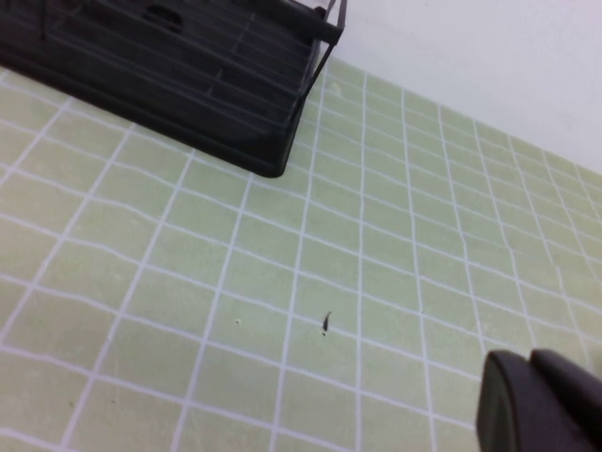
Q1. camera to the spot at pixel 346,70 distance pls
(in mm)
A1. about 684 millimetres

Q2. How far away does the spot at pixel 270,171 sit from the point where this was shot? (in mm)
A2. about 473 millimetres

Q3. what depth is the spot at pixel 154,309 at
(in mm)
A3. about 337 millimetres

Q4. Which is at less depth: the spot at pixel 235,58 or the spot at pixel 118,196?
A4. the spot at pixel 118,196

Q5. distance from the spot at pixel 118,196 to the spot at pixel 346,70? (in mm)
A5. about 385 millimetres

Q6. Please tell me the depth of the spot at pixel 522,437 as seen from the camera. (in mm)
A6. about 86 millimetres

